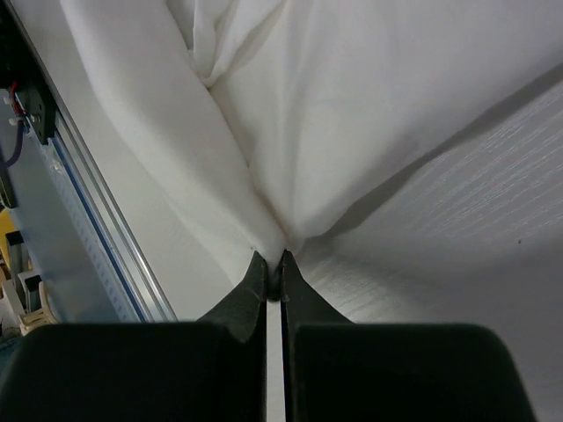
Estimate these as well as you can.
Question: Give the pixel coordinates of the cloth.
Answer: <334, 123>

